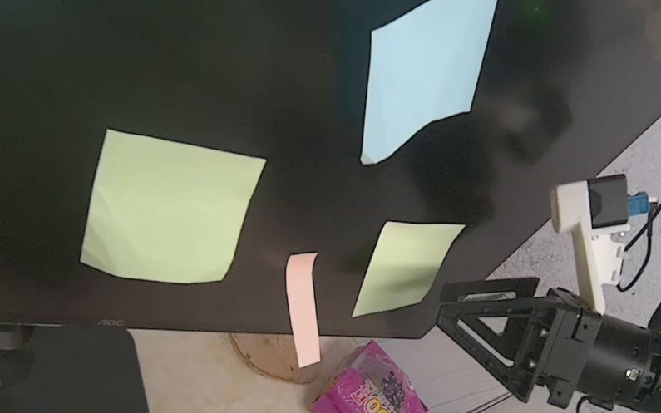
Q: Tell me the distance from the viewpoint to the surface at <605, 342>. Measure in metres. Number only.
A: 0.356
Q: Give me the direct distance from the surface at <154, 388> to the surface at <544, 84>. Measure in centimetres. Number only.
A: 41.9
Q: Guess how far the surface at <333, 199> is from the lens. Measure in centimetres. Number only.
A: 34.0
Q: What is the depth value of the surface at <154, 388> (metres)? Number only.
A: 0.528
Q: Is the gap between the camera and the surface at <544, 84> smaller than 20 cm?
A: No
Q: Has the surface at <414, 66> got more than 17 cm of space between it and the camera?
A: Yes
